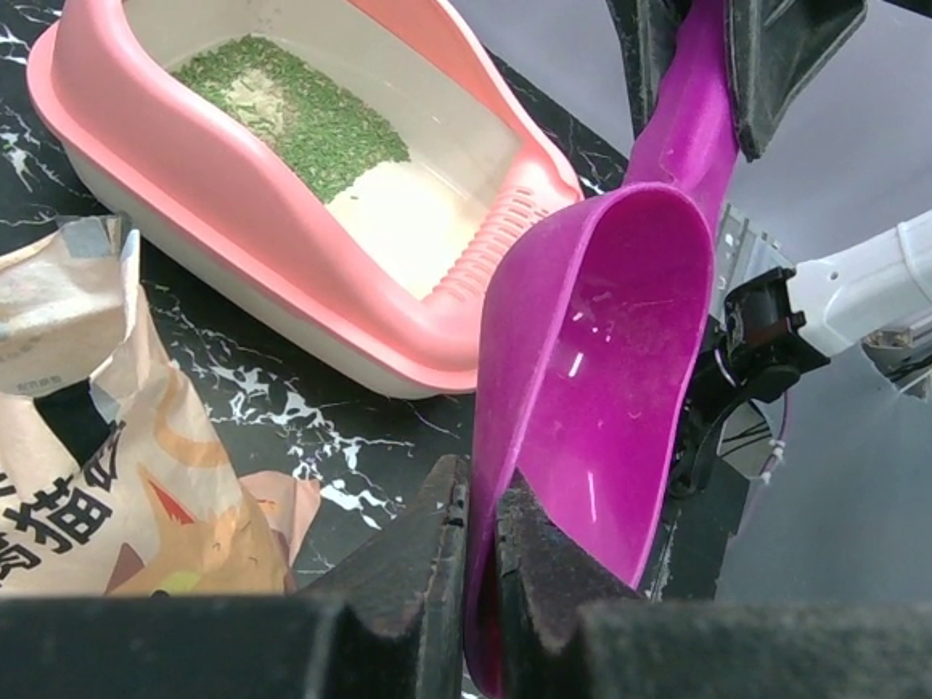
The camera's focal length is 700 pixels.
If a crop mistakenly cut the part of the bag at (x=32, y=478) out of the photo, which half was kept, left or right?
Right

With 12 o'clock as straight ahead, which is closer to the direction of the bag at (x=32, y=478) for a viewer in front of the camera looking back at it: 3 o'clock or 9 o'clock?
3 o'clock

